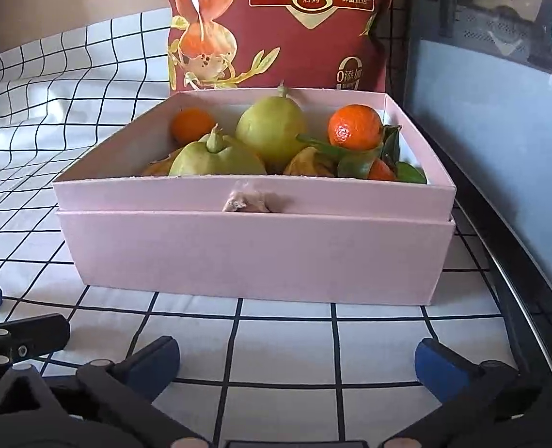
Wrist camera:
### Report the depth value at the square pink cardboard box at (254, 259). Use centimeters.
16.6 centimeters.

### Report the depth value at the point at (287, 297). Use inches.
7.0 inches.

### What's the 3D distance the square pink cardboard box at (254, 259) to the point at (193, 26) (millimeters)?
293 millimeters.

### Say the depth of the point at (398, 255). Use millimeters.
156 millimeters.

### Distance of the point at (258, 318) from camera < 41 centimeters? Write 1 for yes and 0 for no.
1

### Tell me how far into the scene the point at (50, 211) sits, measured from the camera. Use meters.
0.274 meters.

